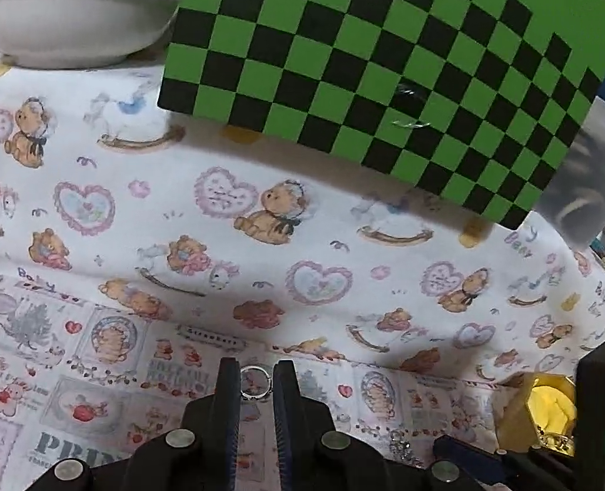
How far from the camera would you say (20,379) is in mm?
135

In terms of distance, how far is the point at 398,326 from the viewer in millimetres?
226

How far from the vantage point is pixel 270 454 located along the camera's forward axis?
167mm

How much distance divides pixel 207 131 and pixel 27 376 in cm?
15.6

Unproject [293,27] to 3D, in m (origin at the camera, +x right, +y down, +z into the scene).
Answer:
(-0.001, -0.072, 0.104)

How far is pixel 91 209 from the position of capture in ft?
0.523

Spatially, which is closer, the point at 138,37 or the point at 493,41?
the point at 493,41

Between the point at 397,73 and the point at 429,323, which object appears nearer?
the point at 397,73

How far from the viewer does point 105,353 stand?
174 millimetres

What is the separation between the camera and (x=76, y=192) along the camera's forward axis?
153mm

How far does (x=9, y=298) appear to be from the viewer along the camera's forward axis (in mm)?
171

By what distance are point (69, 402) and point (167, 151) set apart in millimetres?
133

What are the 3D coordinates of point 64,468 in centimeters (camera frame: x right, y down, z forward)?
(-5.1, 4.9, 5.5)

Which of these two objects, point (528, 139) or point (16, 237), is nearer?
point (528, 139)

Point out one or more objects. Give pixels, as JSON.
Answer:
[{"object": "small silver ring", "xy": [256, 382]}]

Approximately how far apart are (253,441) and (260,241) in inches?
4.17

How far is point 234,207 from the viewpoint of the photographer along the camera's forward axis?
16.7 centimetres

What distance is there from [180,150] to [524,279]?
223 millimetres
